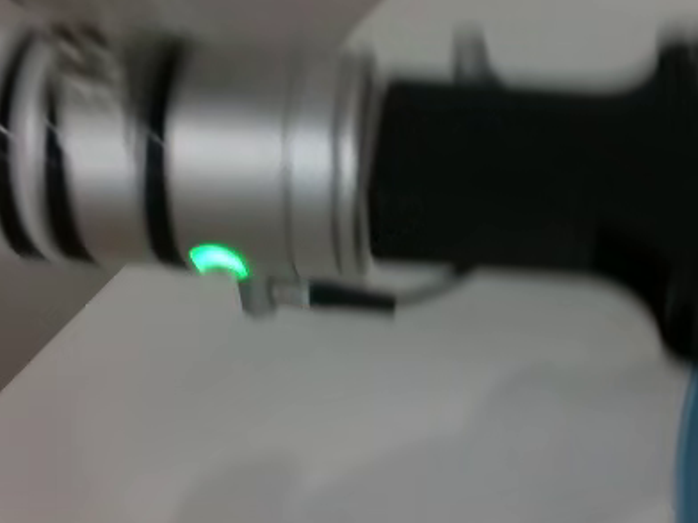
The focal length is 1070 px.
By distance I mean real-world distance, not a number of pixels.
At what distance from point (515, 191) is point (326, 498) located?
252 mm

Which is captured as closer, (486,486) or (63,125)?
(63,125)

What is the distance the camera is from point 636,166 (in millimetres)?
269

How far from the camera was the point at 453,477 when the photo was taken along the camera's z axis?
0.448m

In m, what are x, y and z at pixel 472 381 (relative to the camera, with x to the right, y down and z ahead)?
(0.054, 0.052, 0.469)

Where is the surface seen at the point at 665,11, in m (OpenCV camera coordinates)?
(0.158, -0.126, 0.527)

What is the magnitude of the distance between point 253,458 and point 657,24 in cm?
29.1

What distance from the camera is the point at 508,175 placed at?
0.888 ft

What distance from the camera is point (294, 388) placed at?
1.764 ft

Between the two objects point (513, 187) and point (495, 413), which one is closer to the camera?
point (513, 187)

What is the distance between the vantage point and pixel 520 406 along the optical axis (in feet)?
1.461

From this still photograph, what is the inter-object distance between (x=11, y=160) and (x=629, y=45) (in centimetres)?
34.5

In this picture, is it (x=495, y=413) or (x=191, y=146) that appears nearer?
(x=191, y=146)

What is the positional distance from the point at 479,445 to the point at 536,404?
0.097 feet

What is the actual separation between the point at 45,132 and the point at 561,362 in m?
0.246

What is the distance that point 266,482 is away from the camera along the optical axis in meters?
0.514

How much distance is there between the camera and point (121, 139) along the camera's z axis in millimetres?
275

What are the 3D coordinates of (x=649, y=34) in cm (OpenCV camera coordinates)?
(14.9, -11.3, 52.5)

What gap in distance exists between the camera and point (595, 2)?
56.8 cm

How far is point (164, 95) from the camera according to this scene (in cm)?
27.7

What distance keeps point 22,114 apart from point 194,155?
0.143 feet
